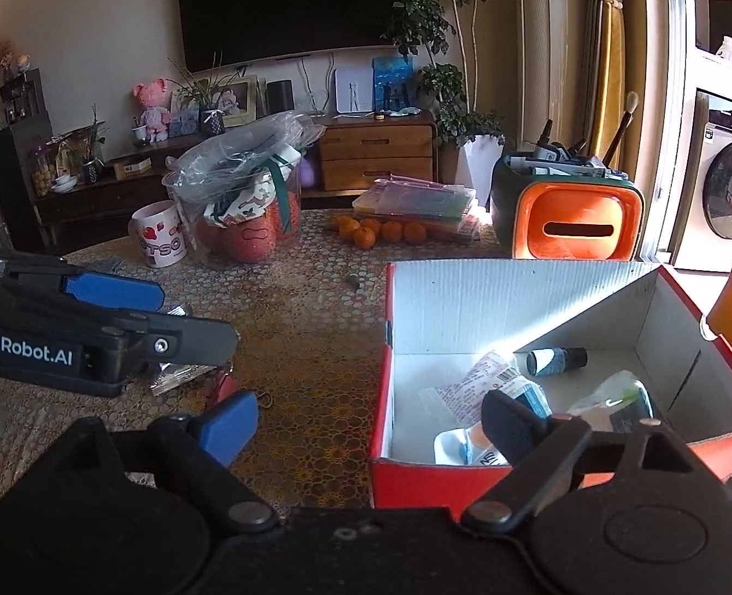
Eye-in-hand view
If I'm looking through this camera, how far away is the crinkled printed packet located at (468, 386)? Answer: 309 millimetres
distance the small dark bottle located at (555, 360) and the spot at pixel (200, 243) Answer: 532 millimetres
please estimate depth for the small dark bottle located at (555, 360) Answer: 355 millimetres
